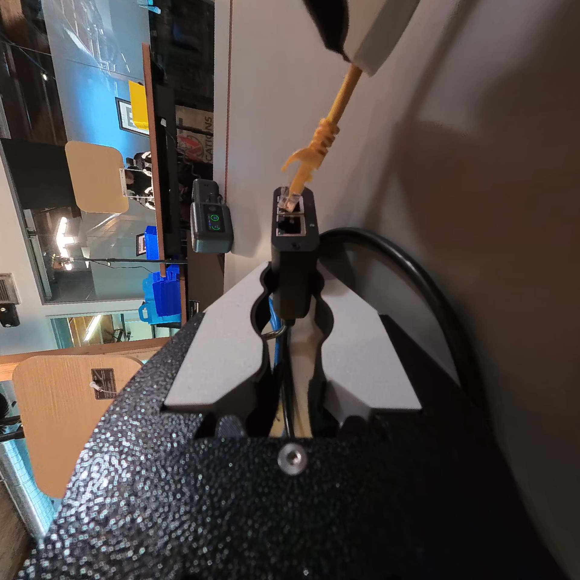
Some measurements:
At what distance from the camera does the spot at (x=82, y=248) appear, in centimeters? Depth: 139.3 centimeters.
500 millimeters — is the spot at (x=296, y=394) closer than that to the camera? Yes
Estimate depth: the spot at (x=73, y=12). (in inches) 97.4 inches from the camera.
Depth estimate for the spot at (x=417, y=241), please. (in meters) Roughly 0.095 meters.
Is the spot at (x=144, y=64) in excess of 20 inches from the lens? Yes
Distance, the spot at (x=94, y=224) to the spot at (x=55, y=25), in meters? That's roughly 1.968 meters.
